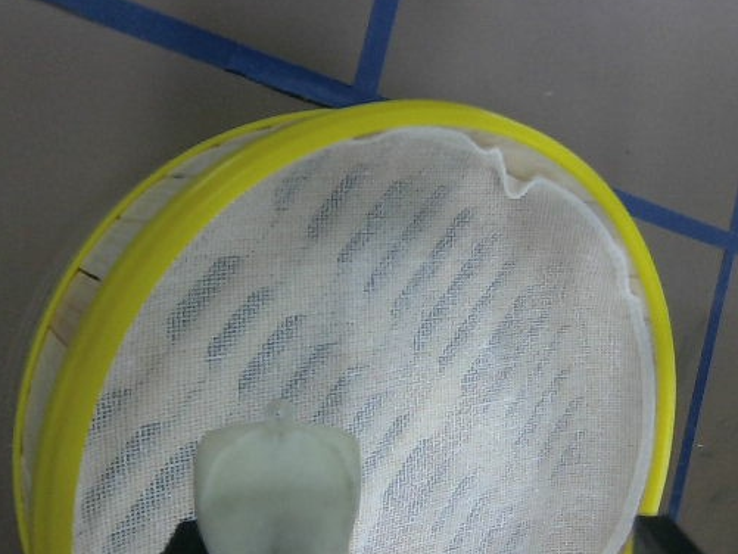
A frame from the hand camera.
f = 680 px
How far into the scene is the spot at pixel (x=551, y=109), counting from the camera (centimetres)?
approx. 29.6cm
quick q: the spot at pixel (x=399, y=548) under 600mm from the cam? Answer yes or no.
yes
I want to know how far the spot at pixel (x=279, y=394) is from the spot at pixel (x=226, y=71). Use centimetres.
approx. 10.5cm
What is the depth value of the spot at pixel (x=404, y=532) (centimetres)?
approx. 24.3cm
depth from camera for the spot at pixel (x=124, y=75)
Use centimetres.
approx. 20.6cm
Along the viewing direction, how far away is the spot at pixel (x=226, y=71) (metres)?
approx. 0.221m
